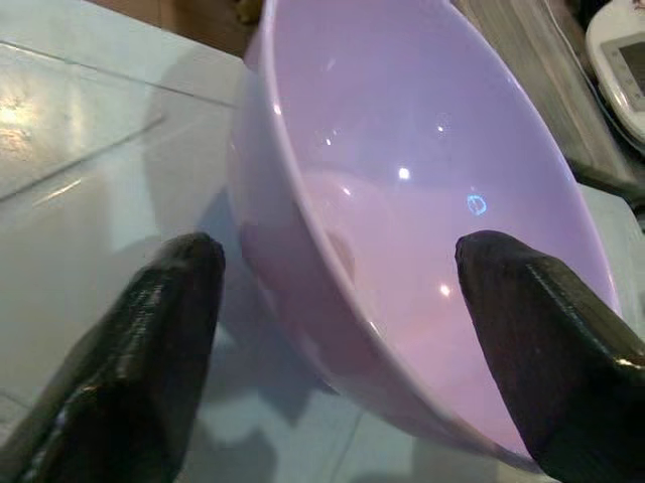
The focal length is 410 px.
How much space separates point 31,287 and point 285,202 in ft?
0.217

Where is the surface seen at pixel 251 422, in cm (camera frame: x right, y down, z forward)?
(-2.0, 5.2, 11.2)

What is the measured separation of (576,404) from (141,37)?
157mm

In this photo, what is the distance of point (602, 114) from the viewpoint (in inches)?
20.20

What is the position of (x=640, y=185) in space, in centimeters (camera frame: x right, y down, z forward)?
(38.7, -6.0, 49.3)

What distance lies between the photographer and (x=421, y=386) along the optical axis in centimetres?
6.4

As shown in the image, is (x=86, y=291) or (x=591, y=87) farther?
(x=591, y=87)

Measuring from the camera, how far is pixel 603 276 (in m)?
0.163

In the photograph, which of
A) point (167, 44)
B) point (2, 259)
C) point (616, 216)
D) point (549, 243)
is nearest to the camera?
point (2, 259)

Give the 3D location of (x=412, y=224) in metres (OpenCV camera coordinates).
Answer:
(0.040, -0.005, 0.181)

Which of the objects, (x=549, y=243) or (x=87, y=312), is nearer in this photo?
(x=87, y=312)

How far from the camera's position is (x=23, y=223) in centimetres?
9.8

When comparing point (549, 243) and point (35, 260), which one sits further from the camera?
point (549, 243)

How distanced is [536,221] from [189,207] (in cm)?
14.3

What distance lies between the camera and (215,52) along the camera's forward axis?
155 mm

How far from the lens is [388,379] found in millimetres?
74

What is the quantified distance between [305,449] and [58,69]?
0.132 m

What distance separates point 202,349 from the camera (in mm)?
81

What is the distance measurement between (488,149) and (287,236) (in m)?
0.134

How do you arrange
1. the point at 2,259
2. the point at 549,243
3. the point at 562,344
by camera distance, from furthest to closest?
the point at 549,243 > the point at 2,259 > the point at 562,344

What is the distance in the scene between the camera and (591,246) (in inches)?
6.53

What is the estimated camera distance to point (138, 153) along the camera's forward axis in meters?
0.123

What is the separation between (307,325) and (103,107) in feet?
0.302
